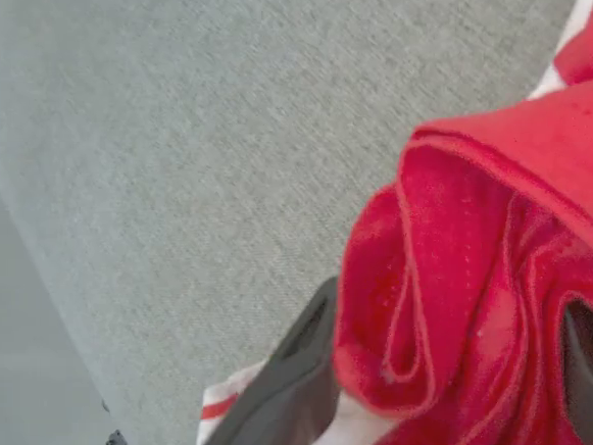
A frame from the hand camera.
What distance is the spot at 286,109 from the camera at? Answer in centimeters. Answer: 16 centimeters.
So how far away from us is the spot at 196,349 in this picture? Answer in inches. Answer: 7 inches.
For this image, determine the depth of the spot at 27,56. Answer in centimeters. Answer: 25 centimeters.
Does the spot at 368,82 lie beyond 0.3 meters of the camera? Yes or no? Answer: No.
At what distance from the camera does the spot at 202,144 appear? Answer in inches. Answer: 7 inches.
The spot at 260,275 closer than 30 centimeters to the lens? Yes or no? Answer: Yes.
